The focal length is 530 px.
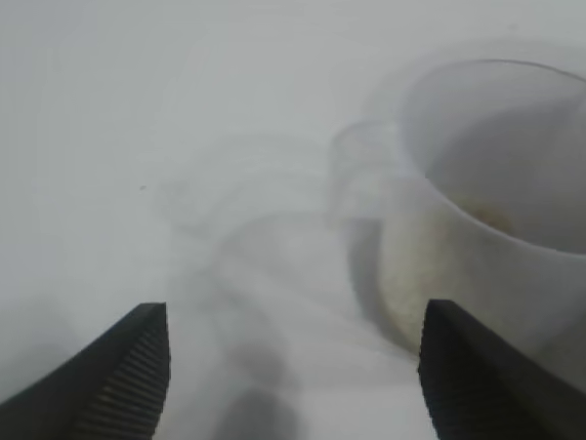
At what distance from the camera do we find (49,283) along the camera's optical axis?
0.201 meters

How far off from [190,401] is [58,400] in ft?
0.331

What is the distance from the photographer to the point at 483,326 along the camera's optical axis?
105mm

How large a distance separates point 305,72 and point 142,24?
102mm

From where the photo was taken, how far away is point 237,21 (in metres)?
0.314

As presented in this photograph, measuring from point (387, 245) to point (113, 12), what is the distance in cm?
22.2

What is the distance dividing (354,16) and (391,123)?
0.317 feet

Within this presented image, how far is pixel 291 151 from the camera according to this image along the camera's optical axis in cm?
24.9

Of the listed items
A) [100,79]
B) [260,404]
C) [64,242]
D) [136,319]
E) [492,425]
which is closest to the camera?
[492,425]

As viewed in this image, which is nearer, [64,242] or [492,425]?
[492,425]

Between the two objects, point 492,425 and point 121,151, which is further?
point 121,151

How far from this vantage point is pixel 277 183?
236 mm

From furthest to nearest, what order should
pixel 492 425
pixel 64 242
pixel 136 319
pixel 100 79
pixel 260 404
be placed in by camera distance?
pixel 100 79 → pixel 64 242 → pixel 260 404 → pixel 136 319 → pixel 492 425

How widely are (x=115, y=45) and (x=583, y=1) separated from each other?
0.955 feet

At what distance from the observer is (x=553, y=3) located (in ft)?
1.102

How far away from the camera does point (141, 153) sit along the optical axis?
9.63 inches

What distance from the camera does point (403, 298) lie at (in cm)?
19.2

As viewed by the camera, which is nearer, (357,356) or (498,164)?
(357,356)

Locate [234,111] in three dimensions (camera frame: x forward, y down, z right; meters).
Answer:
(0.264, -0.054, -0.029)

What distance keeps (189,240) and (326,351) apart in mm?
71

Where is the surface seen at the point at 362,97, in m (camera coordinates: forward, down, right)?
(0.274, -0.063, 0.036)

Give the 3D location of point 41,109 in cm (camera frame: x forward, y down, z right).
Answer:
(26.0, -5.4, -12.2)

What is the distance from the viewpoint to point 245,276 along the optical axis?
20.5 cm
